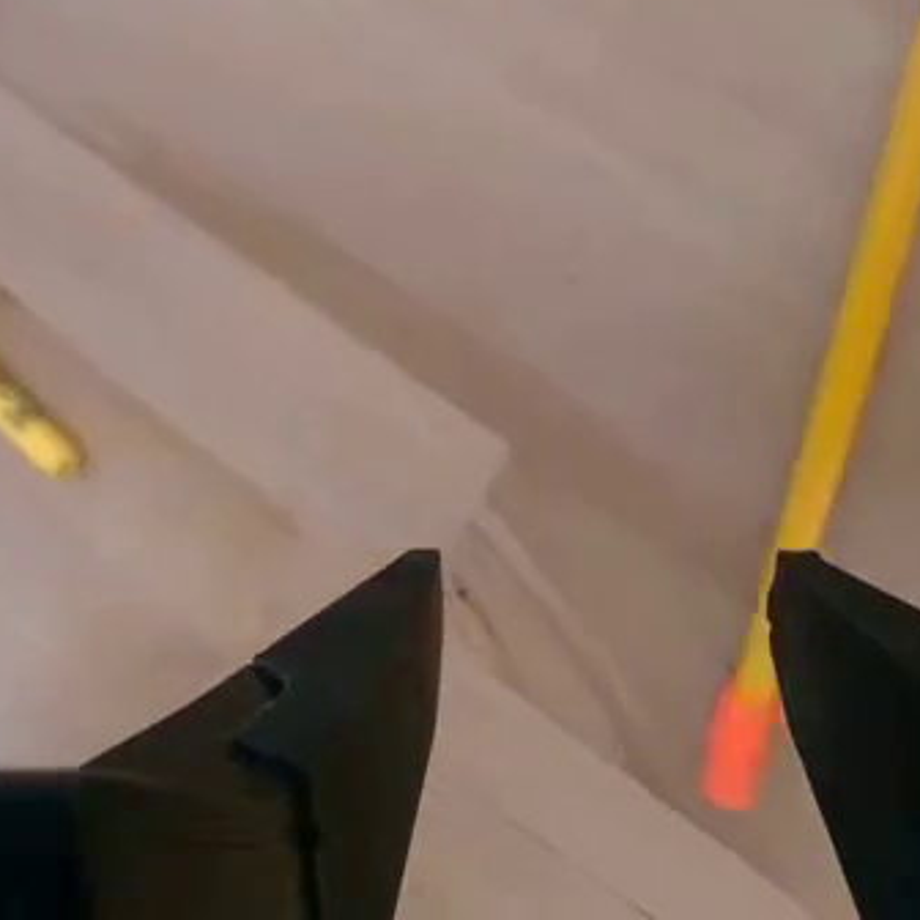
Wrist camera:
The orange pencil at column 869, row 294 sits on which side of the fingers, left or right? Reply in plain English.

Right, I think.

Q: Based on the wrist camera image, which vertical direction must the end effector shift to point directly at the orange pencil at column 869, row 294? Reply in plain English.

Shift up.

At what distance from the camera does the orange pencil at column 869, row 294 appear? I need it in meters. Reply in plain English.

I'd say 0.137 m.

